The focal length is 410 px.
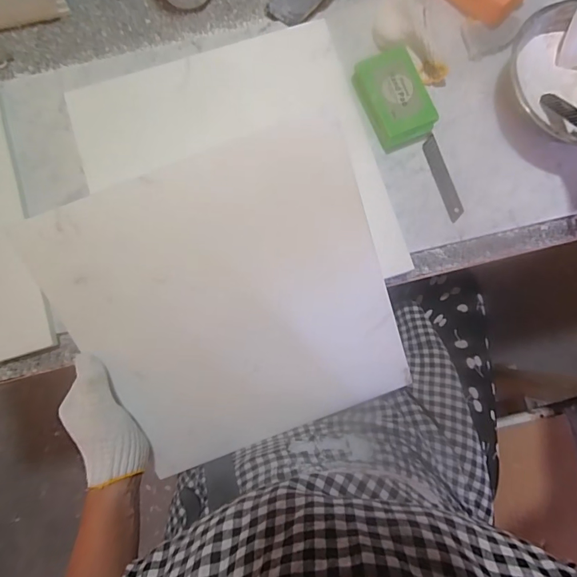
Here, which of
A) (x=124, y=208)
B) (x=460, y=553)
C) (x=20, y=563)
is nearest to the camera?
(x=460, y=553)

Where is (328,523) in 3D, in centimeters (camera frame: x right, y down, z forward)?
(2.3, 13.5, 23.4)

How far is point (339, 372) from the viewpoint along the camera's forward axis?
445mm

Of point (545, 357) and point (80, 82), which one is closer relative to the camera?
point (80, 82)

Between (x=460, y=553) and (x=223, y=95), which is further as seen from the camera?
(x=223, y=95)

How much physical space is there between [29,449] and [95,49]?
1.164m

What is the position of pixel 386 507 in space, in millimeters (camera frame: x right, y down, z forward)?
(61, 136, 253)

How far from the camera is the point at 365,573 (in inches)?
7.86

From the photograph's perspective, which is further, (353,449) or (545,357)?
(545,357)

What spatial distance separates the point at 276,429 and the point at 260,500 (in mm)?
188

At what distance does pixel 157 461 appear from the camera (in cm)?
44.8

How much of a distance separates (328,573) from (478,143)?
448 millimetres

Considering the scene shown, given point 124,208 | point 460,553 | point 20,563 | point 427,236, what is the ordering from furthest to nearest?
point 20,563 > point 427,236 > point 124,208 > point 460,553

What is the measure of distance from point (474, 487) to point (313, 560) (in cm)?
29.0

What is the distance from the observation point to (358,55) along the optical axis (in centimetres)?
46.4

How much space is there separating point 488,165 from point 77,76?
48.1cm

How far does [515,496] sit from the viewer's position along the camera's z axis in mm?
545

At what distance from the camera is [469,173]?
1.496ft

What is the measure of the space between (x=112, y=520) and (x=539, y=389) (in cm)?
70.8

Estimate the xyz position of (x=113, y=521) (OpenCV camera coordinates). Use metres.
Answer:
(-0.160, 0.213, 0.371)

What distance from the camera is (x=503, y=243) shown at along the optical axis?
17.98 inches

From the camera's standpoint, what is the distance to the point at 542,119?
417mm

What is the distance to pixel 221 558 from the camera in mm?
241
